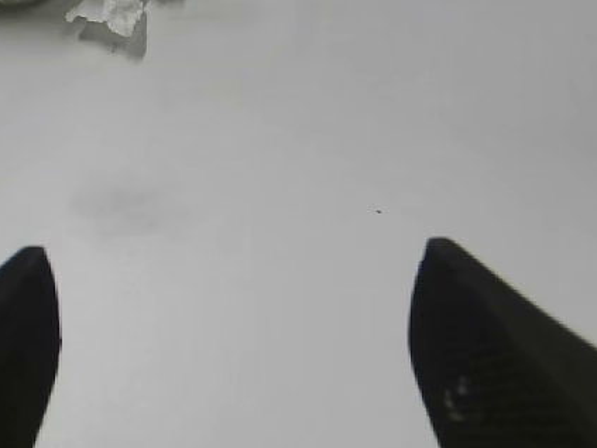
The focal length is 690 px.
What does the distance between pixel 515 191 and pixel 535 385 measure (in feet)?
0.988

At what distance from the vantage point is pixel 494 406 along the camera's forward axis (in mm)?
94

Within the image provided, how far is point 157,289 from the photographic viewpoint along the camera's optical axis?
0.322 m

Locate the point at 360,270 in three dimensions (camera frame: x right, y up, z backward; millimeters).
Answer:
(29, -22, -337)

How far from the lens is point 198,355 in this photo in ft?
1.010

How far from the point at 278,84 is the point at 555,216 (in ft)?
0.533

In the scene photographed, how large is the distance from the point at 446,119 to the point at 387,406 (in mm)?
166

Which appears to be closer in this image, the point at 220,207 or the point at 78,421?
the point at 78,421

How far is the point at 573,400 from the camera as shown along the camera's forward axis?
0.256ft

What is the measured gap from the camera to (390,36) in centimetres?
42.3

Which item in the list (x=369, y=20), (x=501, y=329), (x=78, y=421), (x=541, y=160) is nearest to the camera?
(x=501, y=329)

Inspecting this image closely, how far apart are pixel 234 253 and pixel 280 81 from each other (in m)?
0.116

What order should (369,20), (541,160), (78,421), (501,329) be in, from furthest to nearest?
(369,20), (541,160), (78,421), (501,329)

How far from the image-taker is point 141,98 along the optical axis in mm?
381

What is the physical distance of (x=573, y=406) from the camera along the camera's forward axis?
0.253 feet

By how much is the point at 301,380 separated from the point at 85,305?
102 millimetres

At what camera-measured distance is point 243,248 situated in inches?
13.29

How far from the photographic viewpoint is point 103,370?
0.301 metres

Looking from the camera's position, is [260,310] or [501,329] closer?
[501,329]

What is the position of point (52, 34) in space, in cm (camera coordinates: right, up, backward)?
(-14.8, 11.4, -40.1)

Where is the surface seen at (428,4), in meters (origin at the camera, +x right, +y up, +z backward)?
(0.083, 0.140, -0.440)

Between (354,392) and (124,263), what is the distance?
0.393 feet
